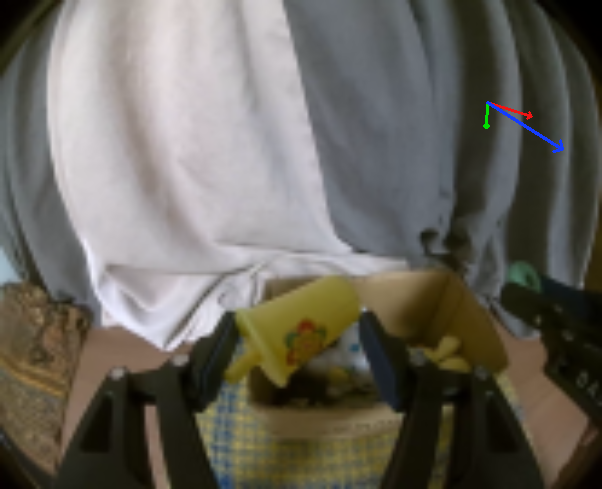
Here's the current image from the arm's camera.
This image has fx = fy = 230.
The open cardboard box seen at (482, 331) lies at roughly 7.0 inches from the camera.
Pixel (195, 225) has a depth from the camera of 12.7 inches.
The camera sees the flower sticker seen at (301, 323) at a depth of 3.7 inches.
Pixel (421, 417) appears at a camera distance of 1.8 inches.
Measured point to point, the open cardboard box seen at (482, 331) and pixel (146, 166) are 16.9 inches apart.
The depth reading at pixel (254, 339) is 3.4 inches.
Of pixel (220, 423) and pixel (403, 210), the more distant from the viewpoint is pixel (403, 210).
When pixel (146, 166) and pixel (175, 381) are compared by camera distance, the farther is pixel (146, 166).
